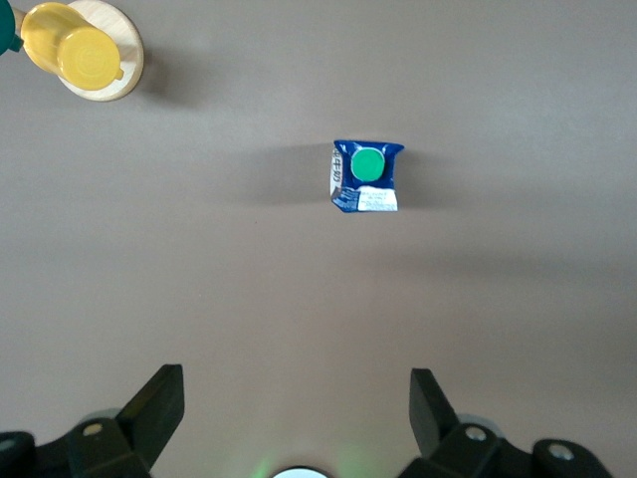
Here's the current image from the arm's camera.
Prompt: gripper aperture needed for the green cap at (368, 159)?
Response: 3.2 cm

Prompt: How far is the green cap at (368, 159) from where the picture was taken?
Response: 37.9 cm

